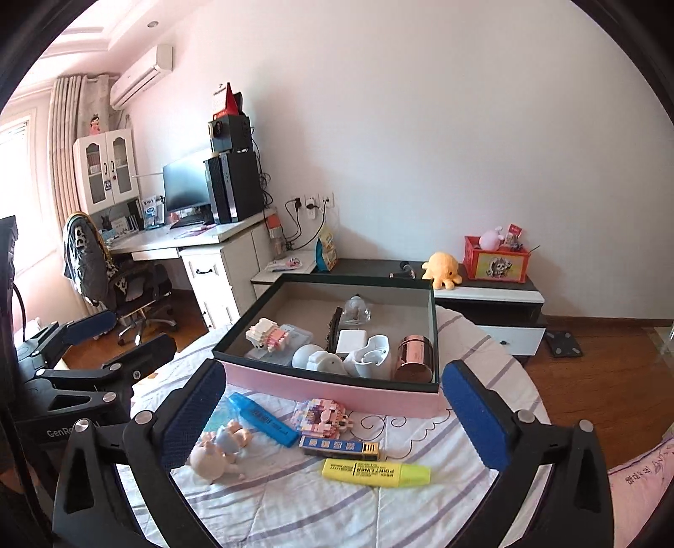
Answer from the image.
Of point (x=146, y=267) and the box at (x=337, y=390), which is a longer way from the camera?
point (x=146, y=267)
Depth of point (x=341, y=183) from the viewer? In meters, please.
1.345
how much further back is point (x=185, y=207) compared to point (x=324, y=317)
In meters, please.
1.068
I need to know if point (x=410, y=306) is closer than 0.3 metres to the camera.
Nope.
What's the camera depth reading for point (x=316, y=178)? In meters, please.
1.368
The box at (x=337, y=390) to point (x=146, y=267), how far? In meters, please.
1.687
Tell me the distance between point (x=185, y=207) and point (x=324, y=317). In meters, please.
1.584
